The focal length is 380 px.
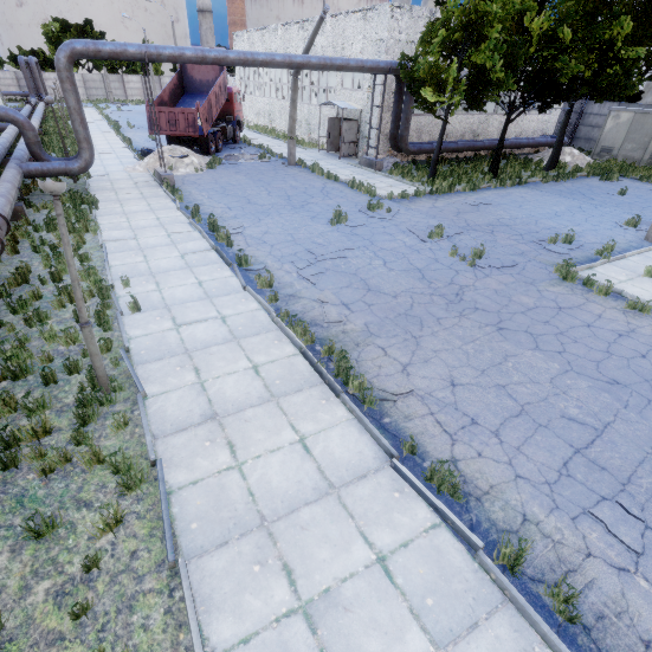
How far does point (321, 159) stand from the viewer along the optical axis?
2637 cm

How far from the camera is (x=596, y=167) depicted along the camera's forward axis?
2688 centimetres

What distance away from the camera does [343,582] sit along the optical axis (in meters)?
4.04

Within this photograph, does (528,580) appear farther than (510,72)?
No

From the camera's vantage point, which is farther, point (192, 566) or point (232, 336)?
point (232, 336)

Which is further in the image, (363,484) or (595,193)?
(595,193)

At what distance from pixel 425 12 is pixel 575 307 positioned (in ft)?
71.5

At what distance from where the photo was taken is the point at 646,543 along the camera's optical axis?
15.2 ft

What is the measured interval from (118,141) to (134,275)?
2527 centimetres

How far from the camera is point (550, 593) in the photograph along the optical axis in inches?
157

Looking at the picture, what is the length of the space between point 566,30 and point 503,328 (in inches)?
669

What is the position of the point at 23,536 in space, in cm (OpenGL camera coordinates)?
(-358, -249, -426)

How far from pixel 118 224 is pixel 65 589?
41.3 ft

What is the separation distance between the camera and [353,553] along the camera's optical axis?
14.2ft

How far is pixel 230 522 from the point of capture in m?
4.55

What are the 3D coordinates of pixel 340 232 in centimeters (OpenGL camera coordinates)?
(49, 333, -1387)

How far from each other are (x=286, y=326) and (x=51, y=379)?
14.3 feet

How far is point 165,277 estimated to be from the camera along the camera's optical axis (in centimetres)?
1017

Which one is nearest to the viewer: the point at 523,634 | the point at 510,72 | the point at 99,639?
the point at 99,639

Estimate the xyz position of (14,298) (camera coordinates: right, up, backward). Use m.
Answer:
(-7.40, 0.63, -8.86)

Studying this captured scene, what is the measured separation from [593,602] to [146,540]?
506cm

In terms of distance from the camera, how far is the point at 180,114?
22.2m

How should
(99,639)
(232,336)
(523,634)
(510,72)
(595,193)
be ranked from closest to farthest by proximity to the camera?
(99,639)
(523,634)
(232,336)
(510,72)
(595,193)
